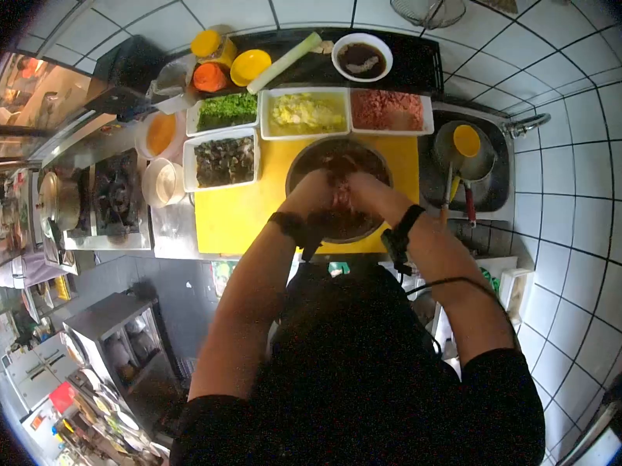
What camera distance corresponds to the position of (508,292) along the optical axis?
0.527 metres

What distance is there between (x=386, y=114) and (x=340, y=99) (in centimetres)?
11.8

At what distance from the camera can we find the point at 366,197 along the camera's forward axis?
43.4cm

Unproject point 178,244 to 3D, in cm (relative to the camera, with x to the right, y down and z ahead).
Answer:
(-40.1, 3.3, 64.7)

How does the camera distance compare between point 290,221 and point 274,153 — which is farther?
point 274,153

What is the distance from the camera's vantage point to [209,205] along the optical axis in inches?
22.23

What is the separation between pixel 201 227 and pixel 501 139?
3.247ft

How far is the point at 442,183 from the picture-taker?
0.613m

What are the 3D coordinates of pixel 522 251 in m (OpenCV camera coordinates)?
(0.734, 0.063, 0.589)

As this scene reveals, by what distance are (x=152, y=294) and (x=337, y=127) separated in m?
1.652

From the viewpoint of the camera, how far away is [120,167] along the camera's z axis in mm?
606

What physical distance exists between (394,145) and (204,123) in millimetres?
486

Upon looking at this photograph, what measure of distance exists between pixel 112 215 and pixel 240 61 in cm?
67.0

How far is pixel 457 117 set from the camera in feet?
2.004

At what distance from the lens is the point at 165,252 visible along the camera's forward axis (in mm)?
655

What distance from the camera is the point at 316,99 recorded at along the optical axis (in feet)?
1.648

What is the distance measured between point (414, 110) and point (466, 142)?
0.853ft

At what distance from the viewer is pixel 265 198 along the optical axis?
1.921 ft

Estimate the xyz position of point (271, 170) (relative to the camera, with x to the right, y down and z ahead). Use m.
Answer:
(-0.097, -0.152, 0.571)
